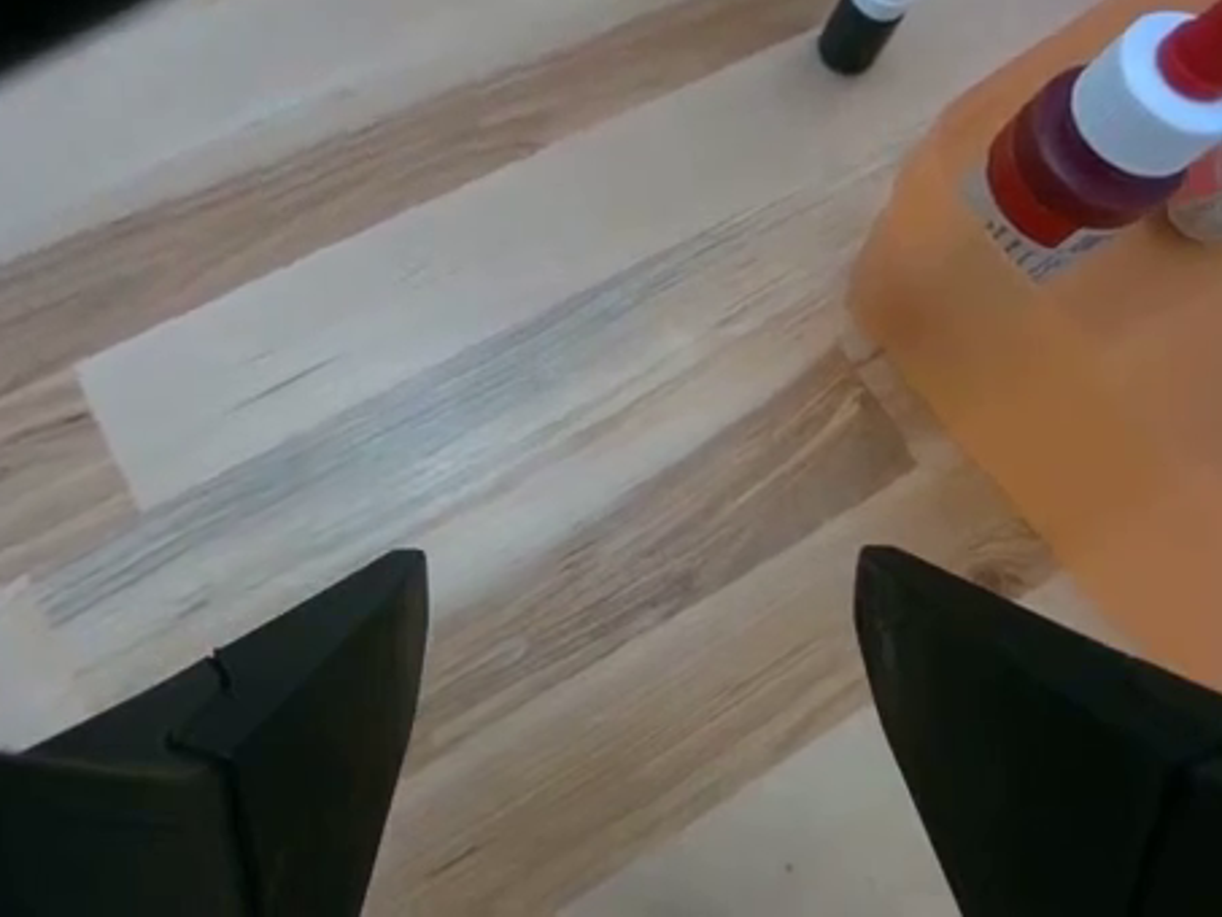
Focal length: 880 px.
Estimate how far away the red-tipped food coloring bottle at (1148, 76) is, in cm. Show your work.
Physical size ~ 2.7 cm
Edge pixels: (1120, 35), (1202, 153)
Apparent size = sqrt((1202 - 1120)**2 + (153 - 35)**2) = 144 px
Distance from the camera = focal length * physical size / apparent size = 880 * 2.7 / 144 = 16.5 cm
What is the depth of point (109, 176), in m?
0.237
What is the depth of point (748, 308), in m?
0.248
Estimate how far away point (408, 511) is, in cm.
22.3
